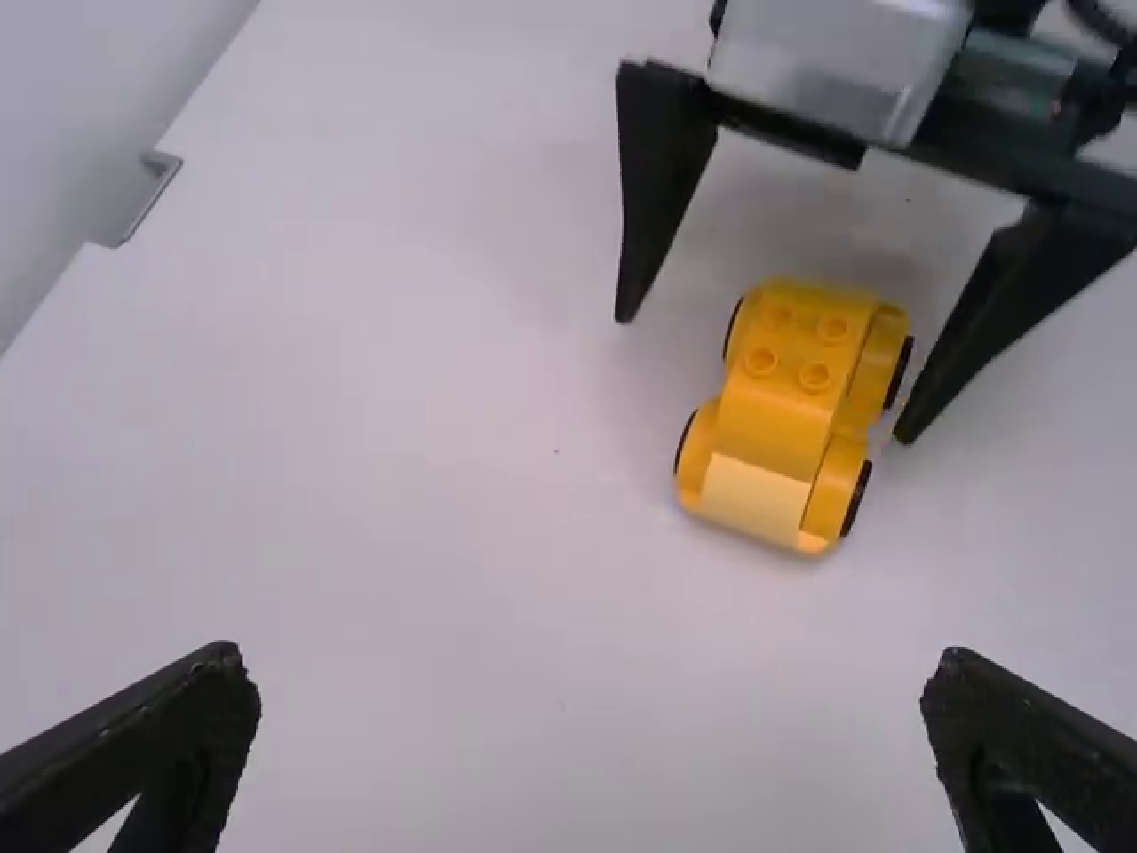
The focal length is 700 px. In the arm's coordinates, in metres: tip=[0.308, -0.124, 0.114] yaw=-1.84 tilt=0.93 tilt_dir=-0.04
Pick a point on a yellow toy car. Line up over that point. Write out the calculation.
Yellow toy car: at (771, 457)
Where the gripper would land: (721, 726)
Gap right in the picture ≈ 0.027 m
Gap up in the picture ≈ 0.073 m
Picture right, in the arm's axes = (cos(yaw), sin(yaw)) = (cos(-1.84), sin(-1.84)) = (-0.266, -0.964)
Picture up, in the arm's axes = (-sin(yaw), cos(yaw)) = (0.964, -0.266)
Move = gap right * picture right + gap up * picture up = 0.027 * (-0.266, -0.964) + 0.073 * (0.964, -0.266) = (0.063, -0.045) m
New position = tip + move = (0.308, -0.124) + (0.063, -0.045) = (0.371, -0.169) m
Length of the move = sqrt(0.063^2 + (-0.045)^2) = 0.077 m
Lined up before the move (within 0.02 m)? 0.077 >= 0.02, so no
